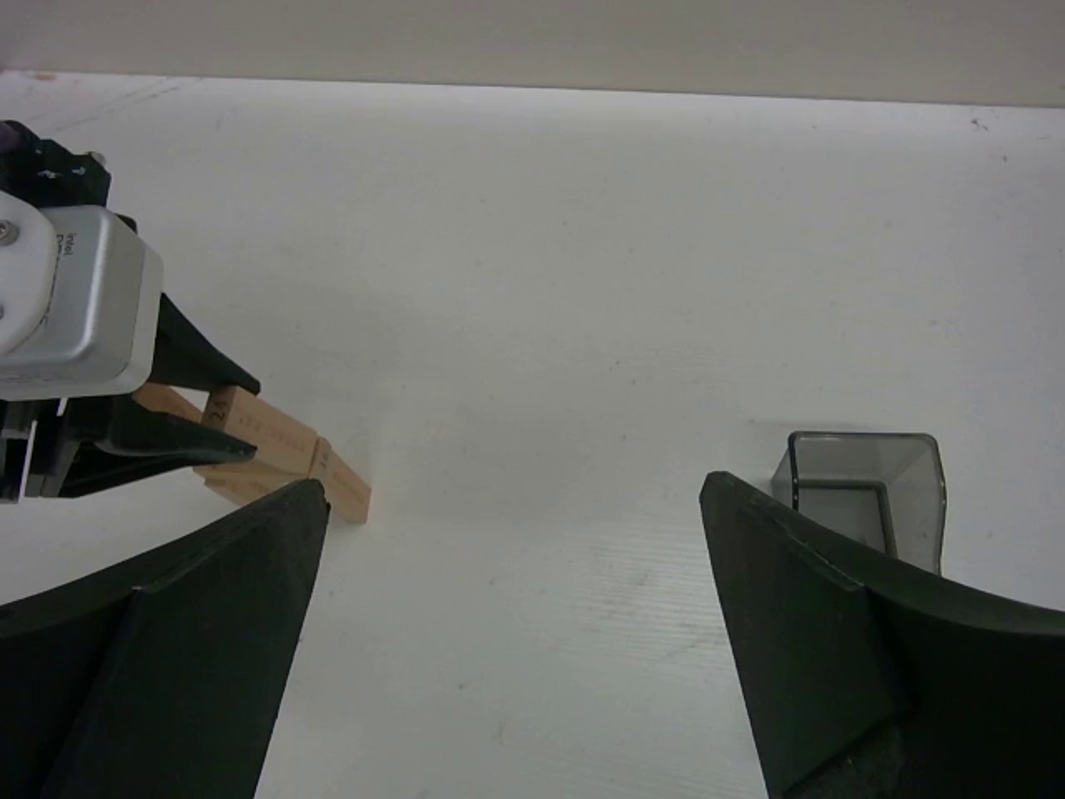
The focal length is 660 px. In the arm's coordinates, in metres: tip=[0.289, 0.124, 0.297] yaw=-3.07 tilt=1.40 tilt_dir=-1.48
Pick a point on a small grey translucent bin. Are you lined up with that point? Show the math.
Small grey translucent bin: at (874, 486)
Where the gripper would land if it went straight down: (580, 667)
Gap right in the image ≈ 0.192 m
Gap up in the image ≈ 0.101 m
Image right, in the arm's axes = (cos(yaw), sin(yaw)) = (cos(-3.07), sin(-3.07)) = (-0.997, -0.072)
Image up, in the arm's axes = (-sin(yaw), cos(yaw)) = (0.072, -0.997)
Move = gap right × image right + gap up × image up = 0.192 × (-0.997, -0.072) + 0.101 × (0.072, -0.997) = (-0.184, -0.115) m
Goal = tip + move = (0.289, 0.124) + (-0.184, -0.115) = (0.105, 0.009) m
Distance to move = √((-0.184)² + (-0.115)²) = 0.217 m
Lined up (within 0.02 m)? 0.217 ≥ 0.02, so no
